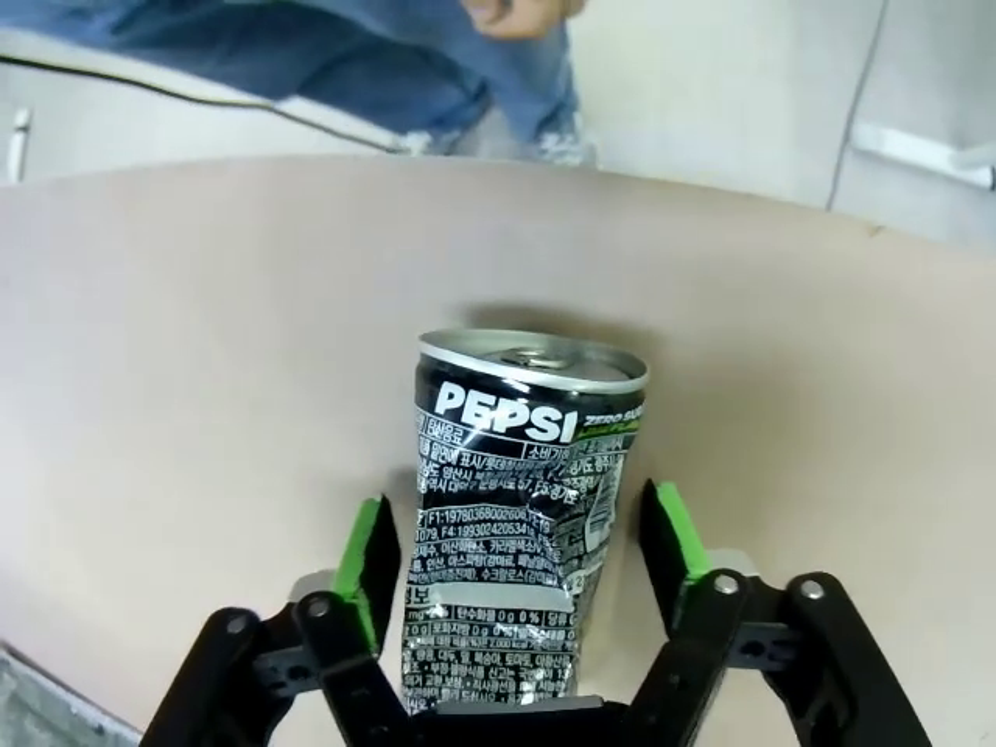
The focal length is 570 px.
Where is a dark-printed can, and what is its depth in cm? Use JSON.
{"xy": [526, 416], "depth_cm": 10.6}
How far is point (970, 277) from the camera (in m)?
0.119
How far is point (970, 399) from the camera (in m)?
0.125
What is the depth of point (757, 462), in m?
0.142
